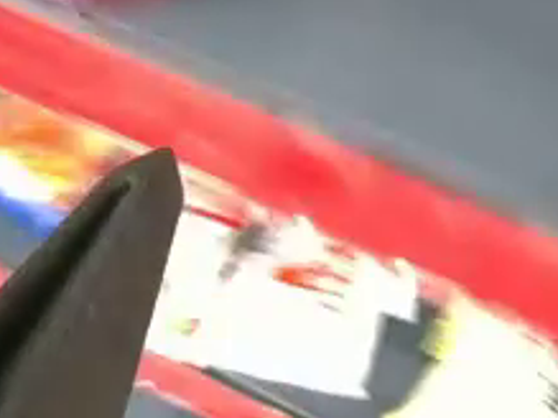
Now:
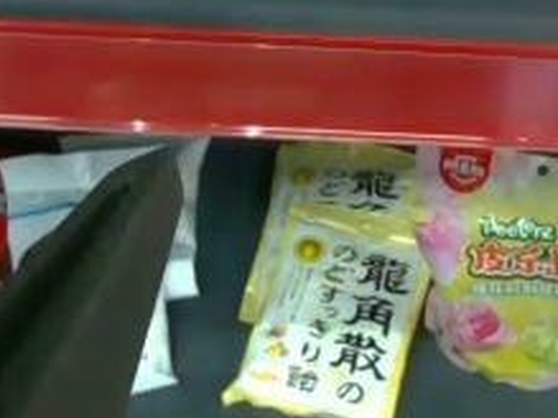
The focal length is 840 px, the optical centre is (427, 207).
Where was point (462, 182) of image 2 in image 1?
out of view
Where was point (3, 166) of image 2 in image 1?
hidden
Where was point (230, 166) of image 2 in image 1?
hidden
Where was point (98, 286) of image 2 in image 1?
on the gripper
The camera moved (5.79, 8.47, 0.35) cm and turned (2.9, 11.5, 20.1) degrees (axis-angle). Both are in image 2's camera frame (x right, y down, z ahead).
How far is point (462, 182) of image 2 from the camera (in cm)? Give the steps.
Same point in image 1: out of view, so can't triangulate
Depth ≈ 56.5 cm
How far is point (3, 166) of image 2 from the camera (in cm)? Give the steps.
Same point in image 1: hidden, so can't triangulate
Depth ≈ 70.5 cm
